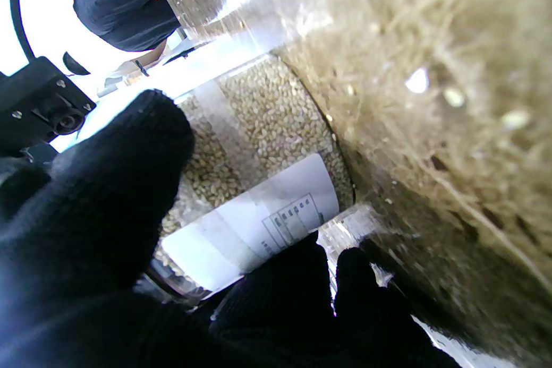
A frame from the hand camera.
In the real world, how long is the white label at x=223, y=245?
It's about 2.4 inches long.
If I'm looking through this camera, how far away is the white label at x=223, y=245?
It's 3.9 inches away.
